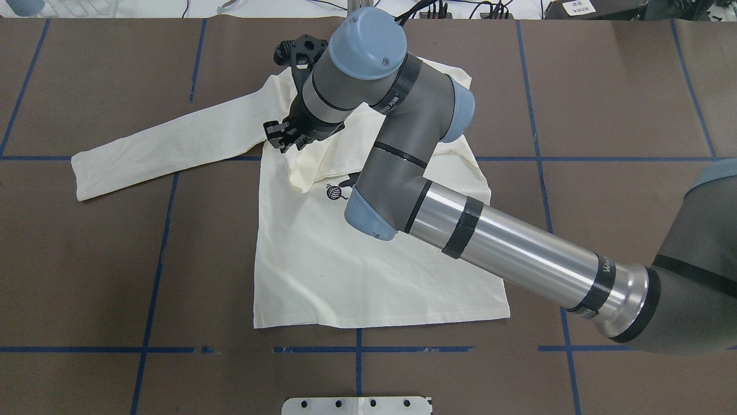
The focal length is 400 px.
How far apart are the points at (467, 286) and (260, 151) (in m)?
0.530
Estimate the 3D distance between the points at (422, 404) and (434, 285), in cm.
21.4
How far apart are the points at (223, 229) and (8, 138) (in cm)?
54.5
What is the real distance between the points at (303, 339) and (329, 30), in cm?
74.8
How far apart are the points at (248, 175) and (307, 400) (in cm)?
47.3
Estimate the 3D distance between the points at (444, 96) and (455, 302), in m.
0.447
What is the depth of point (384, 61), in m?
0.432
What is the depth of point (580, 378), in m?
0.741
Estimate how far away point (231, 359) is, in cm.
74.6
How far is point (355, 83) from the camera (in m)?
0.459
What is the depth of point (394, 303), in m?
0.782
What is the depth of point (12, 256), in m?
0.811
